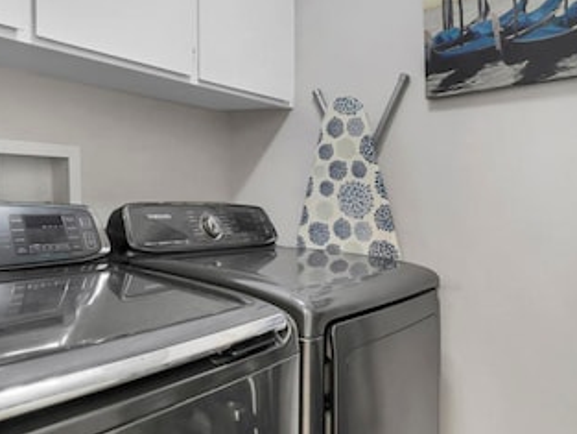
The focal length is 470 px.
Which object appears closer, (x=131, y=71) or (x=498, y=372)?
(x=131, y=71)

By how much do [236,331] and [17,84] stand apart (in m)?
1.02

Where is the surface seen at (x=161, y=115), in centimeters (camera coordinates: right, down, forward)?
(-48, -37, 167)

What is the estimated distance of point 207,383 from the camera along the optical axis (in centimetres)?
66

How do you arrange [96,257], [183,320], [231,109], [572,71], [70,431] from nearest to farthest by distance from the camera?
[70,431] → [183,320] → [96,257] → [572,71] → [231,109]

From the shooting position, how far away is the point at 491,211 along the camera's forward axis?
4.91ft

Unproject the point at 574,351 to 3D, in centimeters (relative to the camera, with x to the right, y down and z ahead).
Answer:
(73, 35, 140)

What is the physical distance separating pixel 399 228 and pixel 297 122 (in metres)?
0.55

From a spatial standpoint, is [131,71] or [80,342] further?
[131,71]

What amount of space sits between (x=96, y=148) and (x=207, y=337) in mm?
1013

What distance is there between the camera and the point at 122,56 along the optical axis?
3.68 feet

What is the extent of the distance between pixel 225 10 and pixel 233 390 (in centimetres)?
117

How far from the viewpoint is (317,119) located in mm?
1779

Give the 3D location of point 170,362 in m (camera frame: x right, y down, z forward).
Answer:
(-0.15, 0.18, 0.59)

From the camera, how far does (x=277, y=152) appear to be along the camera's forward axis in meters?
1.89

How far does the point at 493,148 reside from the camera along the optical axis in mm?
1488

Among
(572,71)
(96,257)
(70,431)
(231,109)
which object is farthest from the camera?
(231,109)

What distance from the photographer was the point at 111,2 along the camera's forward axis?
1.08 metres

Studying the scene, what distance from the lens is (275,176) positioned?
1.90m

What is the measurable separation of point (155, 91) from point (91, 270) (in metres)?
0.71

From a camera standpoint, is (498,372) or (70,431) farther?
(498,372)

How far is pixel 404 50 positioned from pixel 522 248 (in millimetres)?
704

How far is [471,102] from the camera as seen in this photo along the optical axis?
4.96ft
